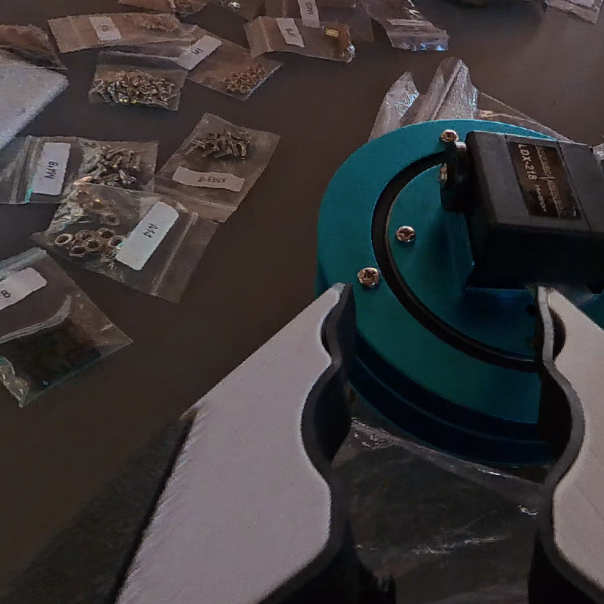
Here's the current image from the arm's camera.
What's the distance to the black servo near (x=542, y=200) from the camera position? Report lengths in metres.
Estimated at 0.147 metres.
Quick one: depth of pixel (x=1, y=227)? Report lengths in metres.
Looks like 0.270 metres.
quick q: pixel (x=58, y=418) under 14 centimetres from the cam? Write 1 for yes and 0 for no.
0
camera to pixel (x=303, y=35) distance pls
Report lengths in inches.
Close to 14.3 inches.
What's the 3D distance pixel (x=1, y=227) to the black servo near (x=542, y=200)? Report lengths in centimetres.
That's roughly 21.1 centimetres.
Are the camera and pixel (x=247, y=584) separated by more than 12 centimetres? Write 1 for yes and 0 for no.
0
